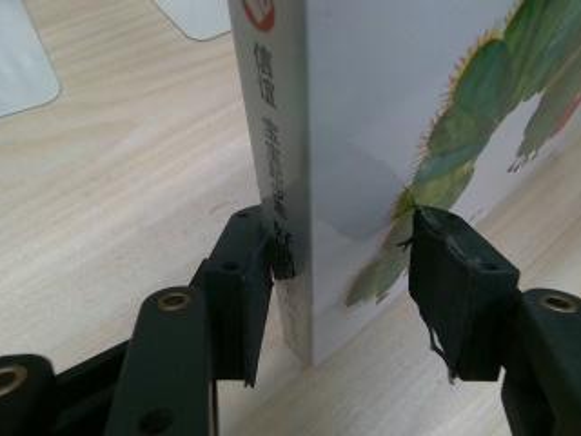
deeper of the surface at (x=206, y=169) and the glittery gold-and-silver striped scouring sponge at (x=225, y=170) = Glittery gold-and-silver striped scouring sponge not visible
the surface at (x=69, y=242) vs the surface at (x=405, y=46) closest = surface at (x=405, y=46)
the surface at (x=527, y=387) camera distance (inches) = 2.5
